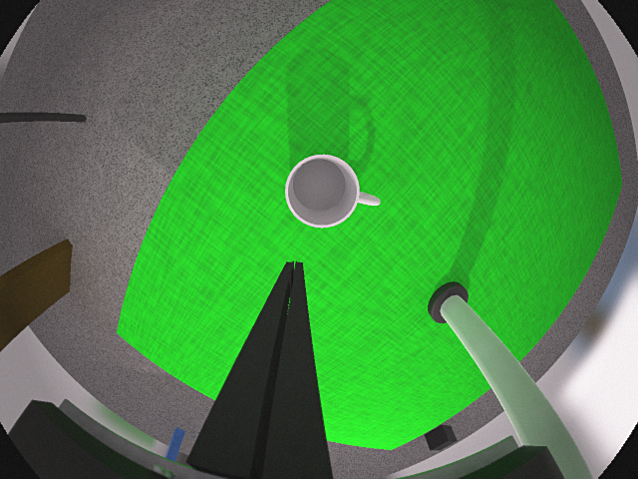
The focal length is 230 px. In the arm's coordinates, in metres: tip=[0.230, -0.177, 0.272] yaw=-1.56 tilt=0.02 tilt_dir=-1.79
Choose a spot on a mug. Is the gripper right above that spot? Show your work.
Mug: pixel (324, 191)
Spot straight below the gripper: (302, 209)
Offset right in the picture ≈ 0.030 m
Offset up in the picture ≈ 0.029 m
Picture right, in the arm's axes = (cos(yaw), sin(yaw)) = (cos(-1.56), sin(-1.56)) = (0.011, -1.000)
Picture up, in the arm's axes = (-sin(yaw), cos(yaw)) = (1.000, 0.011)
Move = offset right × picture right + offset up × picture up = 0.030 × (0.011, -1.000) + 0.029 × (1.000, 0.011) = (0.029, -0.030) m
Target = tip + move = (0.230, -0.177) + (0.029, -0.030) = (0.259, -0.207) m
Length of the move = √(0.029² + (-0.030)²) = 0.042 m
Lined up (within 0.02 m)? 0.042 ≥ 0.02, so no
